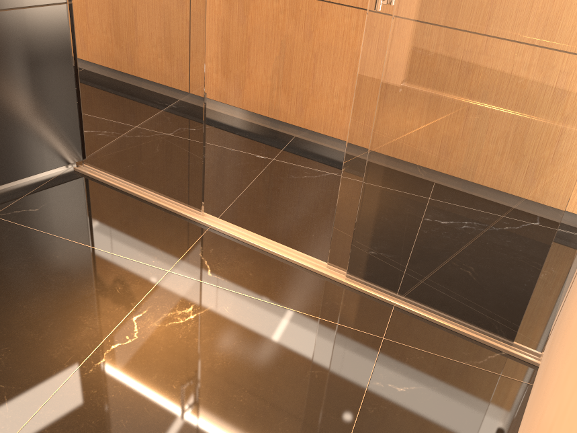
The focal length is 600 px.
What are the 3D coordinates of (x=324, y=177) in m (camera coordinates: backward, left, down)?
(-3.65, -0.22, -0.24)

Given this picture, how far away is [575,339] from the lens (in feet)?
4.51

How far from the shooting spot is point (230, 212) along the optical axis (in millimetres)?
3197

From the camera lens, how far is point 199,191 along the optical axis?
3036 mm

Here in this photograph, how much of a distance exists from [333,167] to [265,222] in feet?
2.70

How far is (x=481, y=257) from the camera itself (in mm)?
2347

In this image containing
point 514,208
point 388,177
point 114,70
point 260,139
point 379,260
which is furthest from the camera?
point 260,139

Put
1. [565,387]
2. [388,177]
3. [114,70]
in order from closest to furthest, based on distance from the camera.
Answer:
[565,387] < [388,177] < [114,70]

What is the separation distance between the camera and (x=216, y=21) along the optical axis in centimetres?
402

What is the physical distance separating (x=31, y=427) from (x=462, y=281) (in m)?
1.68

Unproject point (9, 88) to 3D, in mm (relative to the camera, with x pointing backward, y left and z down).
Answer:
(-2929, 1384, -635)

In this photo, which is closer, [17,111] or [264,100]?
[17,111]

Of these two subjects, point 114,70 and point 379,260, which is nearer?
point 379,260

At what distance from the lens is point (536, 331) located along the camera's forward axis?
2.36 metres

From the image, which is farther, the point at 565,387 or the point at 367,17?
the point at 367,17

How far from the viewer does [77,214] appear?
3.03 meters

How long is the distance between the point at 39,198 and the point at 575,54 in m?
2.58

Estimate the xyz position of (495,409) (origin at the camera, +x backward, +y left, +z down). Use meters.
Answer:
(-2.19, -0.75, 0.70)

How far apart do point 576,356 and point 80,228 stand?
236 cm

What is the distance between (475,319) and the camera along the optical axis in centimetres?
248

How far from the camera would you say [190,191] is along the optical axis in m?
3.07

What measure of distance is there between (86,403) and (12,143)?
64.0 inches

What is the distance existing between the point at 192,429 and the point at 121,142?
5.70ft
